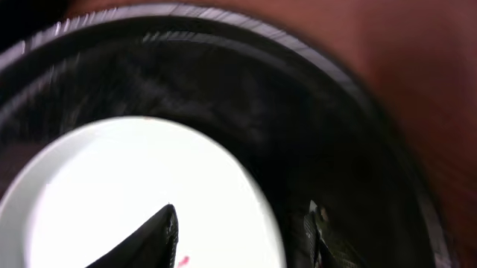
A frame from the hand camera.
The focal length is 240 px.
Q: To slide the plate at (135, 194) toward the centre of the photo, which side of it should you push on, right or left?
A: left
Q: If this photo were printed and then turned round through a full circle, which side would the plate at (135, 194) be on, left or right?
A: left
